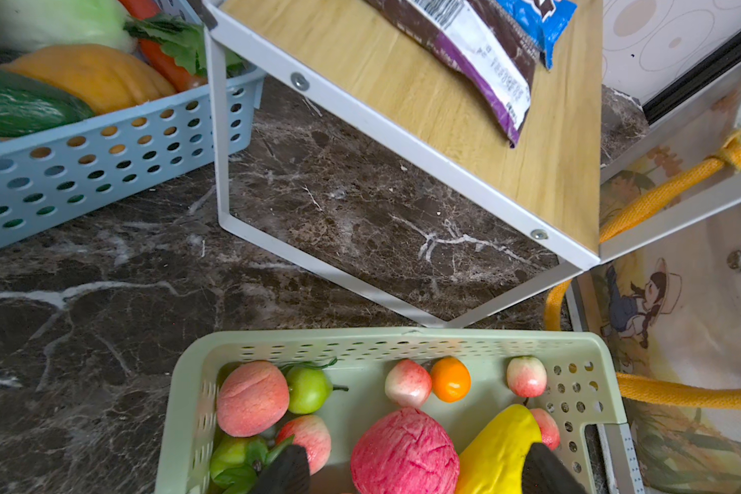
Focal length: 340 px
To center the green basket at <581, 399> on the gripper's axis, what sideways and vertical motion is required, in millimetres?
Right: 142 mm, down: 127 mm

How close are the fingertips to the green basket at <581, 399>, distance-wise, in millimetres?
About 240 mm

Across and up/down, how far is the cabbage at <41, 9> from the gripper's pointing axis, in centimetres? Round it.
Left: 22 cm, up: 13 cm

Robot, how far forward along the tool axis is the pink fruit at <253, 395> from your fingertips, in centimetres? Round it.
About 8 cm

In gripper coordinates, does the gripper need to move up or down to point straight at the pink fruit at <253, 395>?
Down

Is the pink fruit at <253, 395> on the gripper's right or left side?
Left

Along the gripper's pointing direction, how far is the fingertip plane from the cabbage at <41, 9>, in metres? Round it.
About 0.19 m

